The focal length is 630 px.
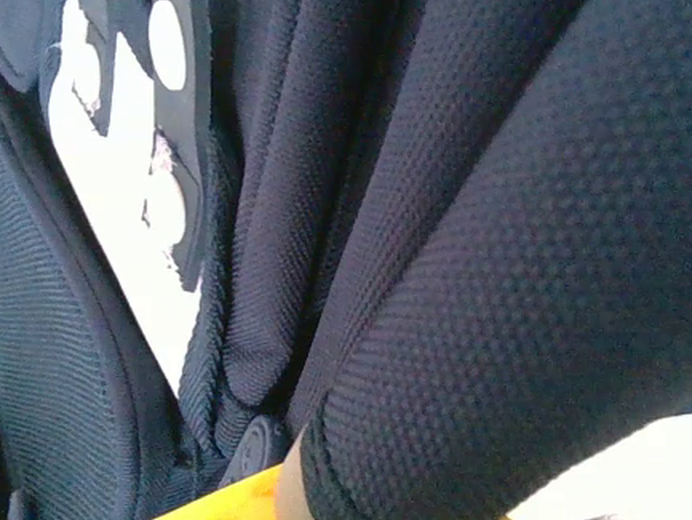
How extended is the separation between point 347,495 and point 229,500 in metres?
0.03

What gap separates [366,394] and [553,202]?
23 millimetres

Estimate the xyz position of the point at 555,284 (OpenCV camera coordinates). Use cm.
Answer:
(1.5, 0.2, 4.6)

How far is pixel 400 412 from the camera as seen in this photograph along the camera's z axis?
0.175 ft

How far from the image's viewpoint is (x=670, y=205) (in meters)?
0.04

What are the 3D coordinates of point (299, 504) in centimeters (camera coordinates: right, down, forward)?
(-0.4, 2.3, 6.0)

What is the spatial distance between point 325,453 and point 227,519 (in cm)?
2.2

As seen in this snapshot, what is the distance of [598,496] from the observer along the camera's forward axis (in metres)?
0.17

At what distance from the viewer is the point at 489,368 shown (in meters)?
0.05

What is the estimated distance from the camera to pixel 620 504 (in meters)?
0.17

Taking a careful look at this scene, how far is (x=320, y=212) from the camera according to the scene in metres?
0.11

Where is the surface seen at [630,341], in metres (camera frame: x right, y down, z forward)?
(0.020, 0.006, 0.045)

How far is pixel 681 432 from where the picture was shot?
153 mm

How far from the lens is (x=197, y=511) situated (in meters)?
0.07

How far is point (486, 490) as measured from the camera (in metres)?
0.05

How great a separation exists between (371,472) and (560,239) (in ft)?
0.09
